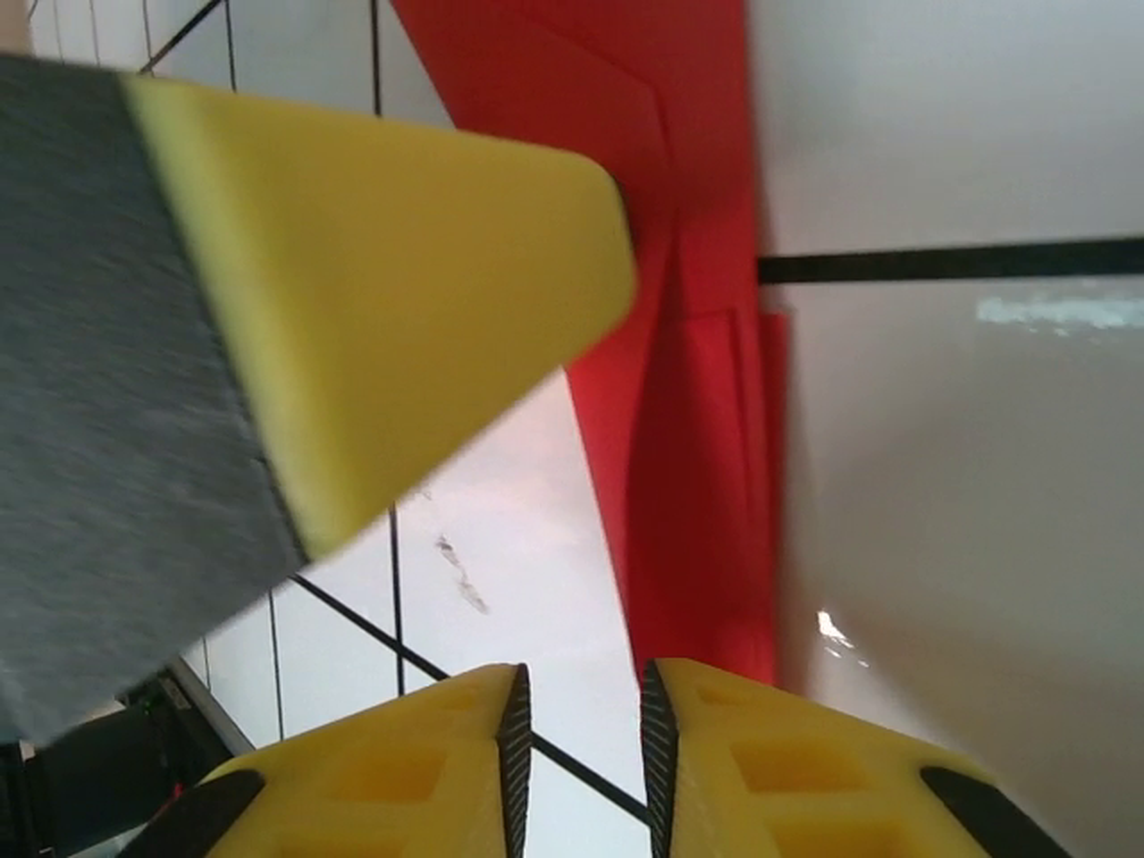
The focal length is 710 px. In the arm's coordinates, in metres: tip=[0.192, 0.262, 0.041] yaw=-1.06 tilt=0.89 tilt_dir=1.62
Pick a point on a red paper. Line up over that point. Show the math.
Red paper: pixel (633, 84)
Spot straight below the gripper: (725, 634)
Offset right in the image: about -0.015 m
Offset up in the image: about 0.088 m
Image right, in the arm's axes = (cos(yaw), sin(yaw)) = (cos(-1.06), sin(-1.06)) = (0.489, -0.872)
Image up, in the arm's axes = (-sin(yaw), cos(yaw)) = (0.872, 0.489)
Move = offset right * image right + offset up * image up = -0.015 * (0.489, -0.872) + 0.088 * (0.872, 0.489) = (0.069, 0.056) m
Target = tip + move = (0.192, 0.262) + (0.069, 0.056) = (0.261, 0.318) m
Distance to move = sqrt(0.069^2 + 0.056^2) = 0.089 m
Lined up to begin with (within 0.02 m)? 0.089 >= 0.02, so no
